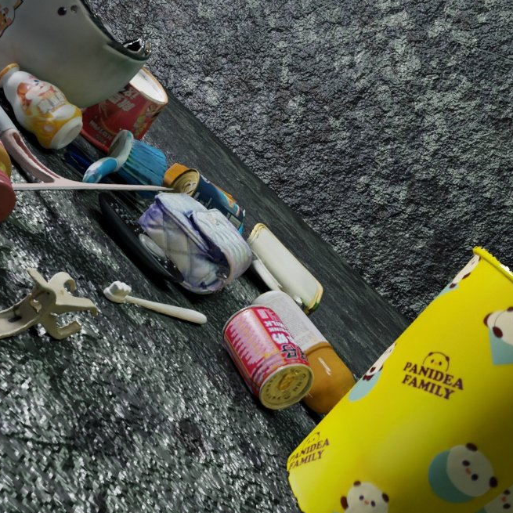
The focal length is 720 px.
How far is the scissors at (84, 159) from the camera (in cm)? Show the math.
Edges: (65, 149), (145, 207)
Actual span parallel to the image plane: about 12.9 cm
Span in the image = sqrt((145 - 65)^2 + (207 - 149)^2) = 99 px
Distance = focal length * actual span / span in the image = 720 * 12.9 / 99 = 93.8 cm
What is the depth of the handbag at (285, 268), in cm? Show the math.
Edges: (248, 237), (316, 308)
Actual span parallel to the image plane: about 16.2 cm
Span in the image = sqrt((316 - 248)^2 + (308 - 237)^2) = 98 px
Distance = focal length * actual span / span in the image = 720 * 16.2 / 98 = 119.0 cm
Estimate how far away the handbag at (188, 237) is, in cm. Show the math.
Edges: (159, 193), (224, 288)
Actual span parallel to the image plane: about 14.4 cm
Span in the image = sqrt((224 - 159)^2 + (288 - 193)^2) = 115 px
Distance = focal length * actual span / span in the image = 720 * 14.4 / 115 = 90.2 cm
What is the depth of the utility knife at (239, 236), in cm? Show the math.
Edges: (235, 217), (237, 257)
Actual span parallel to the image plane: about 6.6 cm
Span in the image = sqrt((237 - 235)^2 + (257 - 217)^2) = 40 px
Distance = focal length * actual span / span in the image = 720 * 6.6 / 40 = 118.8 cm
